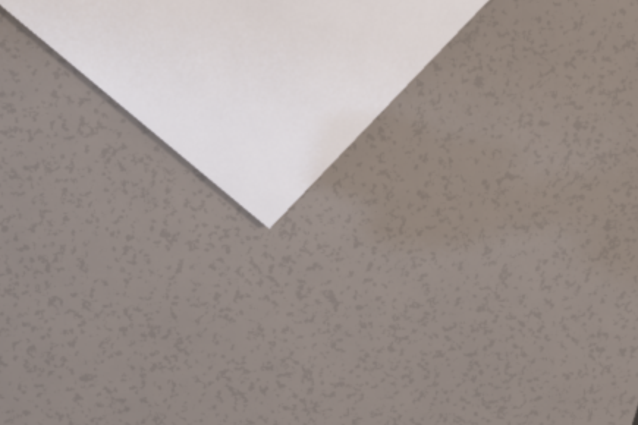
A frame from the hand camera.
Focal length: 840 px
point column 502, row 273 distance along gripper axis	4 inches
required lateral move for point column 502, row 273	Right
